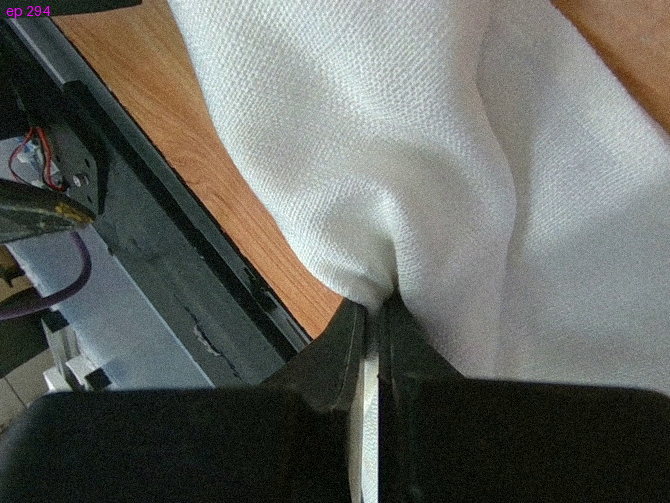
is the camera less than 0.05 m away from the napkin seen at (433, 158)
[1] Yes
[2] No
[2] No
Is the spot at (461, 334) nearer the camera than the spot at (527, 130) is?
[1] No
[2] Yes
[1] No
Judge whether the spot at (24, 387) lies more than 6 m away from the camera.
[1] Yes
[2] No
[2] No
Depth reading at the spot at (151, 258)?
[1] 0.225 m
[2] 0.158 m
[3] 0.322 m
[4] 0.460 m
[3] 0.322 m
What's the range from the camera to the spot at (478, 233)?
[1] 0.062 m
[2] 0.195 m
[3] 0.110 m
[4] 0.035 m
[3] 0.110 m
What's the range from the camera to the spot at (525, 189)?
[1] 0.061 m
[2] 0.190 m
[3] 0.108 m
[3] 0.108 m
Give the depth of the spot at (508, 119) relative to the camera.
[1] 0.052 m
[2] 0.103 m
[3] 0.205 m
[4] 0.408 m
[2] 0.103 m
